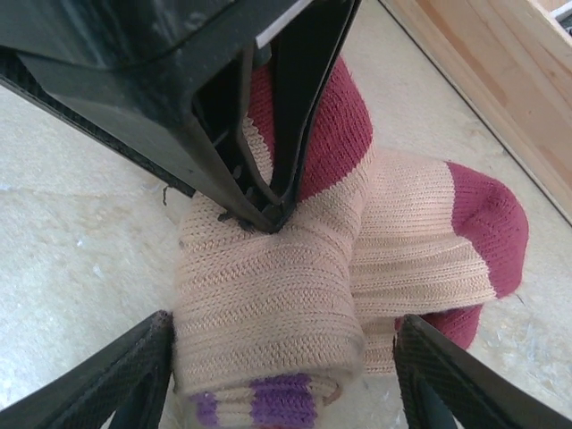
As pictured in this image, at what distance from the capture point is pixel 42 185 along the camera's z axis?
0.119 metres

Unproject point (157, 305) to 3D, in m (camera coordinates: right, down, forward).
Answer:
(-0.041, 0.030, 0.115)

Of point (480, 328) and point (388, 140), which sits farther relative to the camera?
point (388, 140)

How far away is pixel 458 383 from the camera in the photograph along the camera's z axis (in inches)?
2.56

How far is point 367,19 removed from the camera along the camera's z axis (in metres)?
0.196

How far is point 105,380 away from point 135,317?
5.1 cm

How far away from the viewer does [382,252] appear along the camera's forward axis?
129 millimetres

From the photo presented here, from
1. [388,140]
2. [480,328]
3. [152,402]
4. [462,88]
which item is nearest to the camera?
[152,402]

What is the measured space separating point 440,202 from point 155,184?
4.28 inches

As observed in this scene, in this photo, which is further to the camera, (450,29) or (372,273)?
(450,29)

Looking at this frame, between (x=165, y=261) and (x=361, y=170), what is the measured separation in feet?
0.236

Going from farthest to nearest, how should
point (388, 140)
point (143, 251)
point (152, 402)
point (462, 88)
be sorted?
point (462, 88) > point (388, 140) > point (143, 251) > point (152, 402)

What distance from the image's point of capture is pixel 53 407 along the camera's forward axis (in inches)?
2.11

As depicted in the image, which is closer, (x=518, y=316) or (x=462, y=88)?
(x=518, y=316)

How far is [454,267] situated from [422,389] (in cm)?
5.6

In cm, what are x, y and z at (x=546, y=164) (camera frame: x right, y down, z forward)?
(13.1, -2.4, 17.4)

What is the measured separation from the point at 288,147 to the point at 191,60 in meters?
0.060

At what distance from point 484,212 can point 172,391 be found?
0.420 feet

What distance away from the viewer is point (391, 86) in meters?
0.181

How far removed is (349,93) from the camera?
101 mm

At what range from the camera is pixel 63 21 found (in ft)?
0.098

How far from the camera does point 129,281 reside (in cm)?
11.5

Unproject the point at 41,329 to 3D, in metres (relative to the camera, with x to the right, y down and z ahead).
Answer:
(-0.072, 0.035, 0.104)
